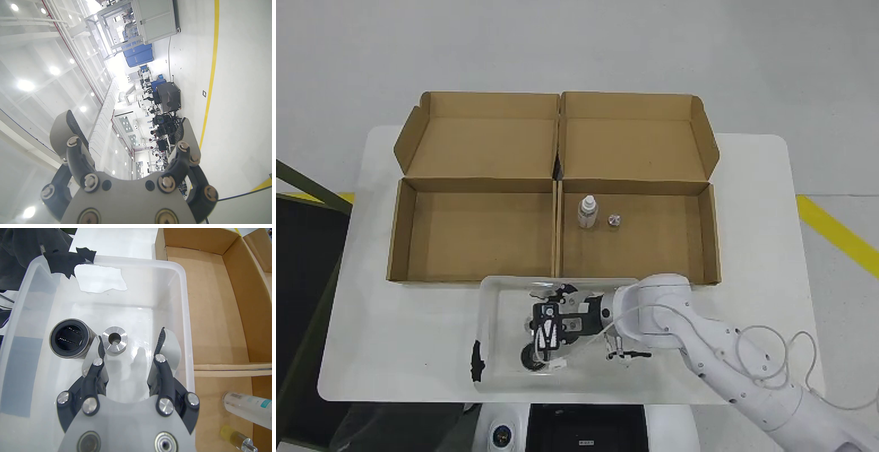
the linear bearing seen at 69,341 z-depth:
0.156m
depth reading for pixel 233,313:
0.223m
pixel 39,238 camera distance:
0.265m
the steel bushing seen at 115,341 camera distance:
0.166m
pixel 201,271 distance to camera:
0.246m
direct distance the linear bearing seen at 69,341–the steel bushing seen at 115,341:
0.071m
